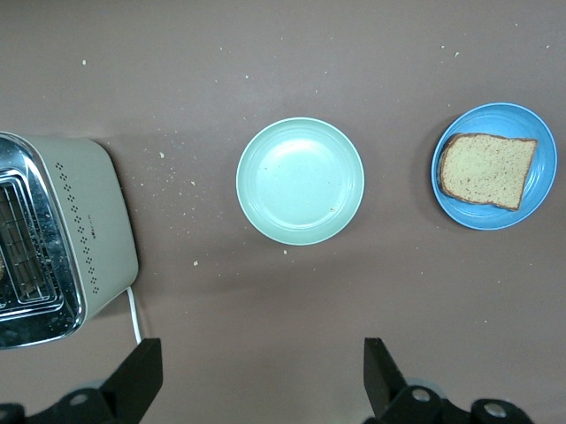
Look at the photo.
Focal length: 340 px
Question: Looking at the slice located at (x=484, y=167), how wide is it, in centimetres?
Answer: 13.6

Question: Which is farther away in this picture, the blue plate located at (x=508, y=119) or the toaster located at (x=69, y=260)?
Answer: blue plate

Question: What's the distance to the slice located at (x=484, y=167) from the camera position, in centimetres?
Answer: 52.9

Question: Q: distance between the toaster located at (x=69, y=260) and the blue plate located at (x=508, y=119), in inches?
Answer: 25.5

